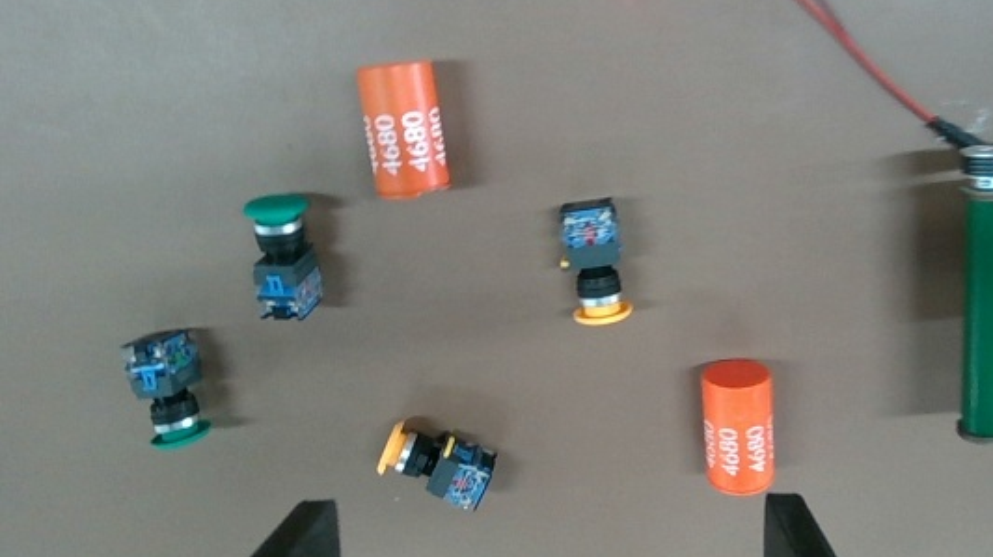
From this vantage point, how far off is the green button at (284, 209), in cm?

46.1 centimeters

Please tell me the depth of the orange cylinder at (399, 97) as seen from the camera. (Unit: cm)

42.6 centimeters

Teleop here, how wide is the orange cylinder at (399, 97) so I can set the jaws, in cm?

4.5 centimeters

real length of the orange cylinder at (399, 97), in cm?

7.9 centimeters

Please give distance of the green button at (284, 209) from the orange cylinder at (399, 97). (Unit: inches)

4.4 inches

